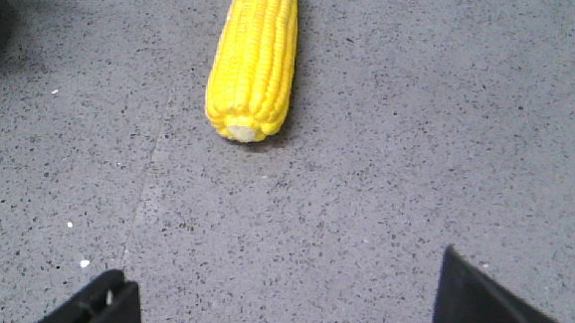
Which way, and how far, should the hand shift sideways to be centered on the corn at (x=249, y=88) (m)? Number only. Positive means left.
0.020
As viewed from the wrist camera, by how much is the corn at (x=249, y=88) above or below the gripper's line (m)? Number only. Positive means up.
0.014
After going 0.08 m forward, am I still short of the corn at (x=249, y=88)?
yes
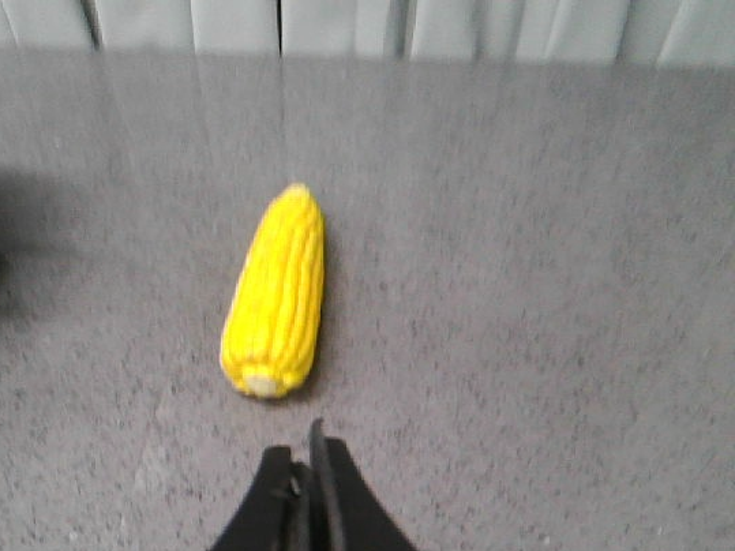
Which way, and how far, should the hand shift sideways to be centered on the corn at (x=273, y=321) (m)? Number only. Use signs: + is left.
0.016
After going 0.3 m forward, am I still short of the corn at (x=273, y=321)?
no
